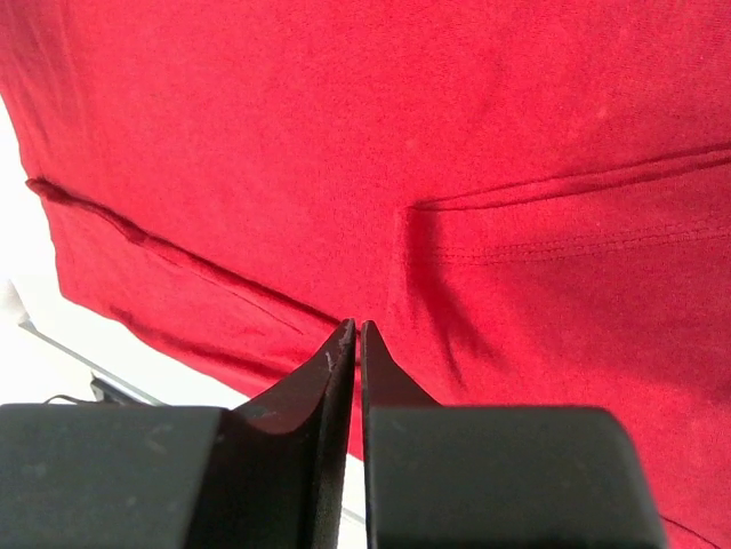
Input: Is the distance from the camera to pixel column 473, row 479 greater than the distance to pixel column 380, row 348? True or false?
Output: false
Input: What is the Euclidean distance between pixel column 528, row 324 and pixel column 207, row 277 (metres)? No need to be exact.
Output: 0.23
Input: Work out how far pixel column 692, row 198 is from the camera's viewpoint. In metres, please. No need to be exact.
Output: 0.16
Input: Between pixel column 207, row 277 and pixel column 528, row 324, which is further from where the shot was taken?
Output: pixel column 207, row 277
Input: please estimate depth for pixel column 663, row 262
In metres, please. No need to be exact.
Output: 0.17
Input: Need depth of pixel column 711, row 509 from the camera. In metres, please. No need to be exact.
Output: 0.20
